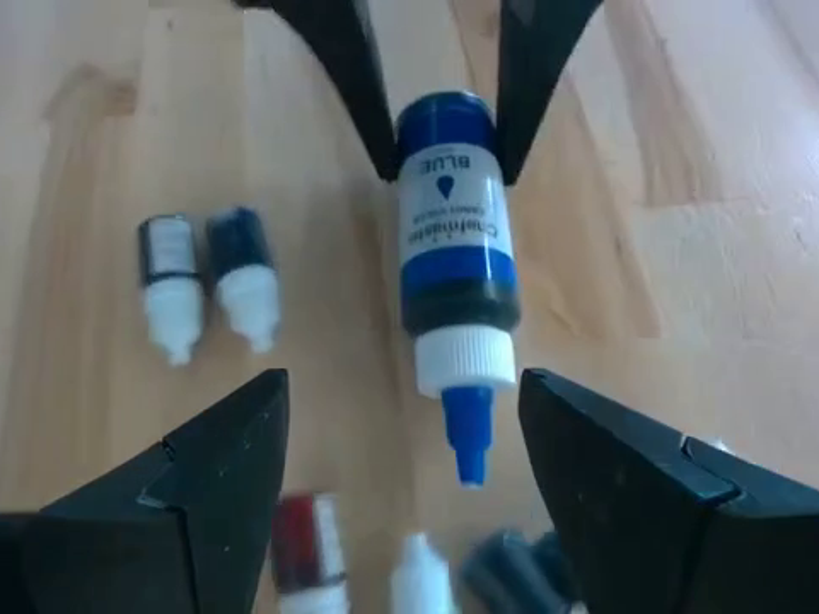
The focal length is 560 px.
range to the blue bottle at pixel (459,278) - 136 mm
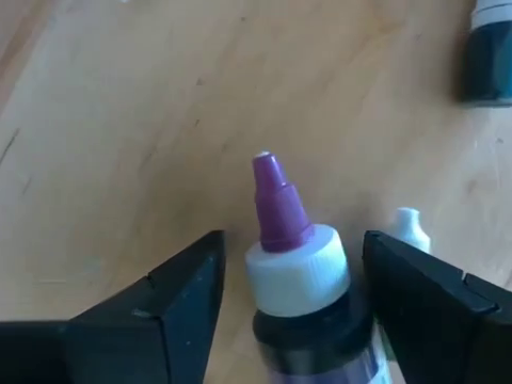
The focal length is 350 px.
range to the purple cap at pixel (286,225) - 89 mm
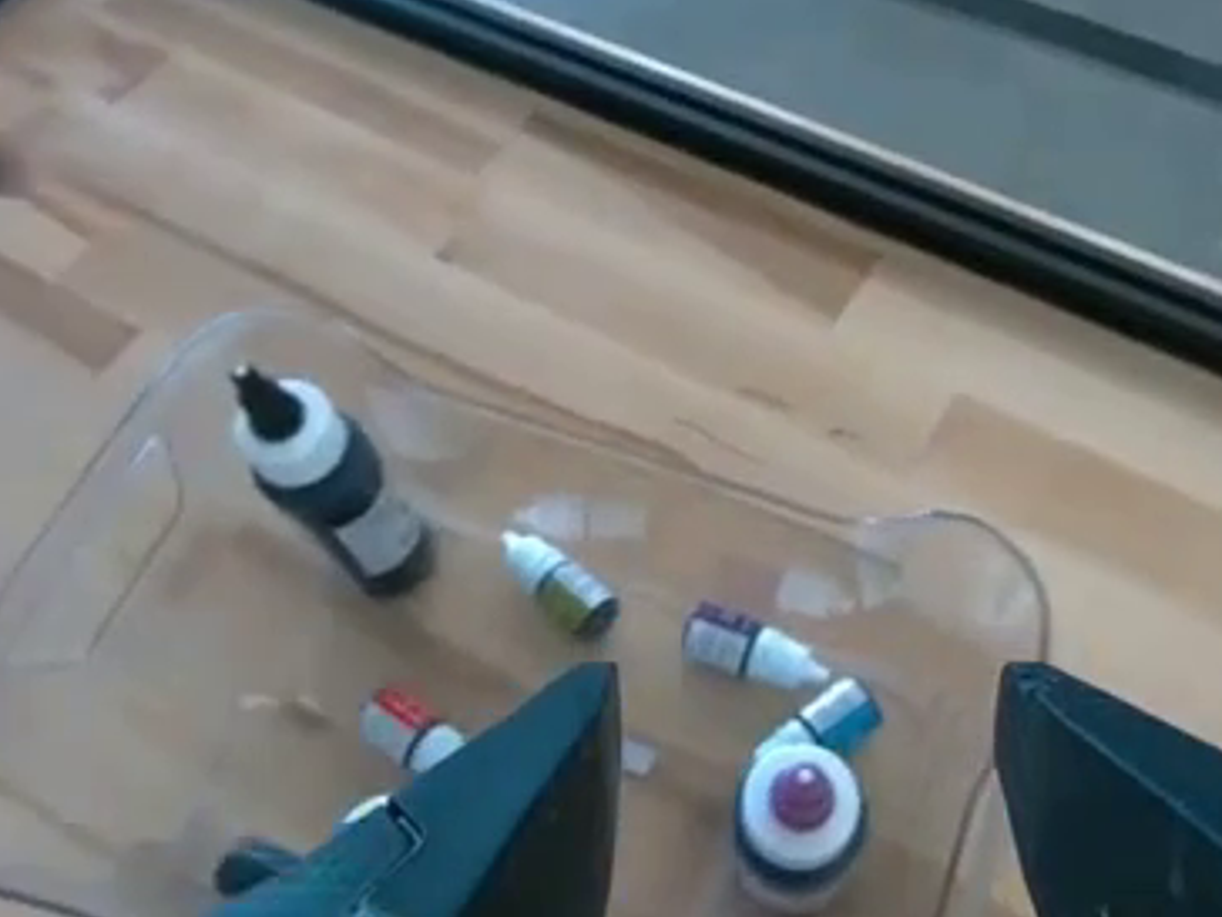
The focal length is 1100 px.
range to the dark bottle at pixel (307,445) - 308 mm
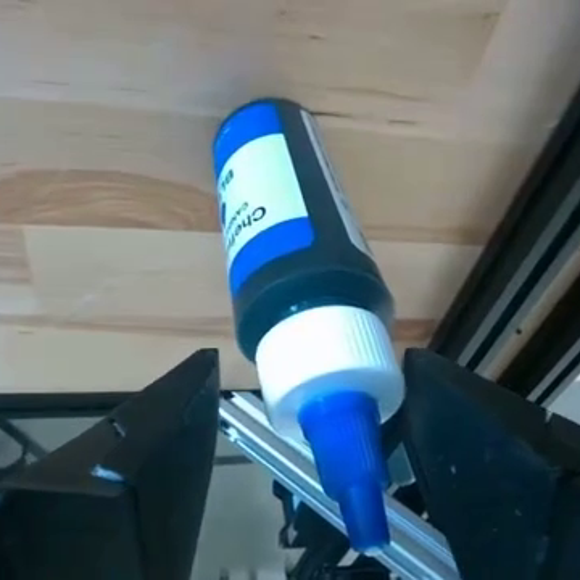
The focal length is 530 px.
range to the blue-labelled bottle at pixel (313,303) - 102 mm
